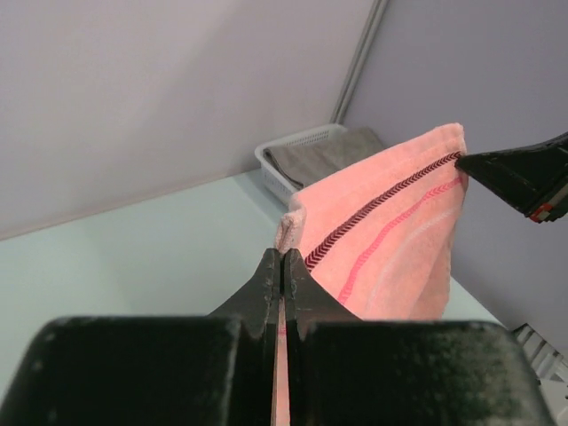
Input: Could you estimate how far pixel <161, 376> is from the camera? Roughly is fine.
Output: 3 centimeters, roughly.
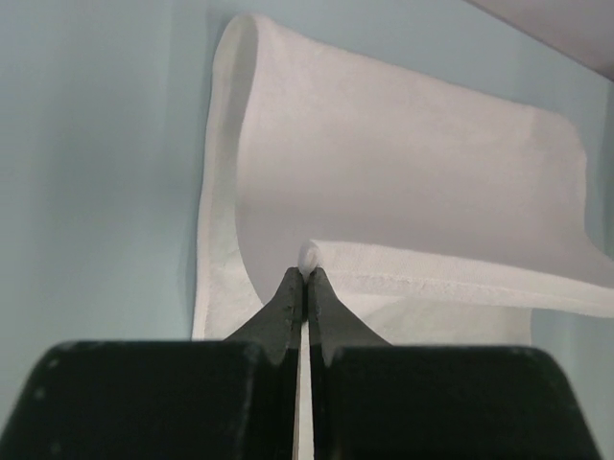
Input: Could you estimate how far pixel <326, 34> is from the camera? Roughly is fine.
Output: 30 centimeters, roughly.
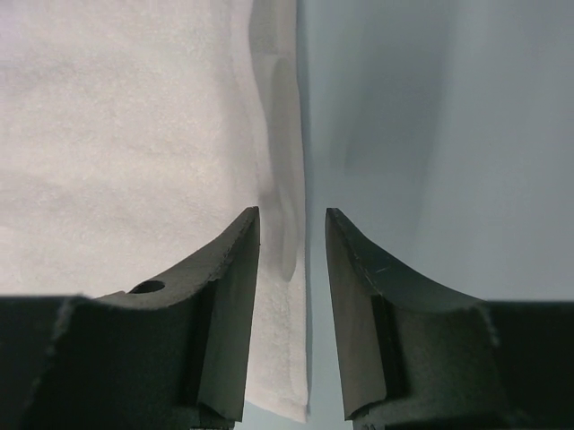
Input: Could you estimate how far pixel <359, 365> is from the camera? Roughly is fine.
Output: 8 centimeters, roughly.
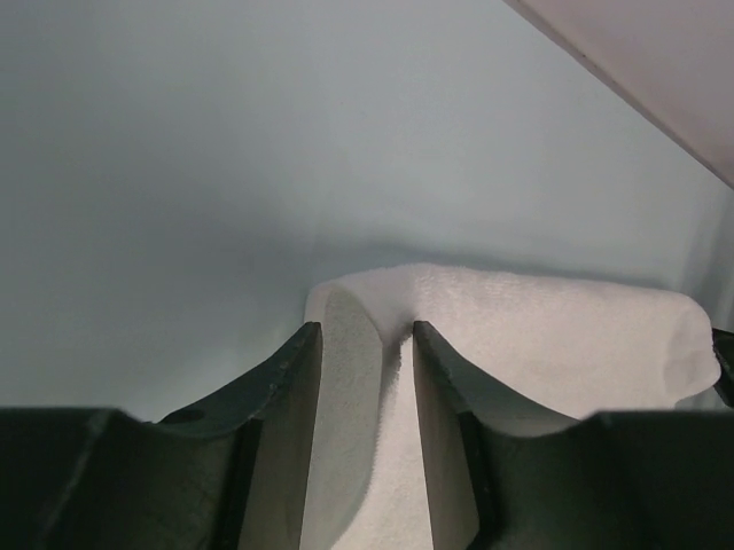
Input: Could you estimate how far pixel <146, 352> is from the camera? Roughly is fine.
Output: 13 centimeters, roughly.
